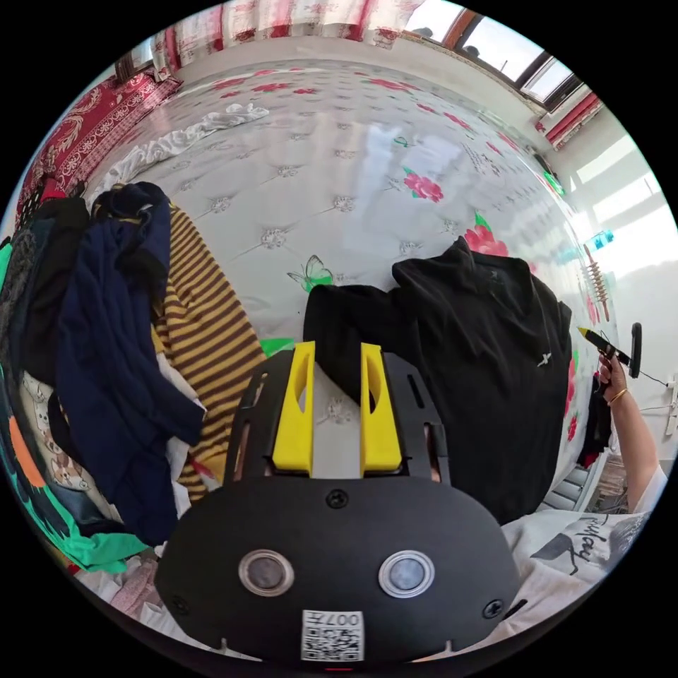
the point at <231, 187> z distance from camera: 24.9 cm
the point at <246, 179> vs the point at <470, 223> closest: the point at <246, 179>
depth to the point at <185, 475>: 18.6 cm
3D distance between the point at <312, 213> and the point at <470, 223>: 31.3 cm
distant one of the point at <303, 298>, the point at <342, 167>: the point at <342, 167>
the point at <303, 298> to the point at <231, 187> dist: 25.8 cm
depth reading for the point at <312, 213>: 25.9 cm
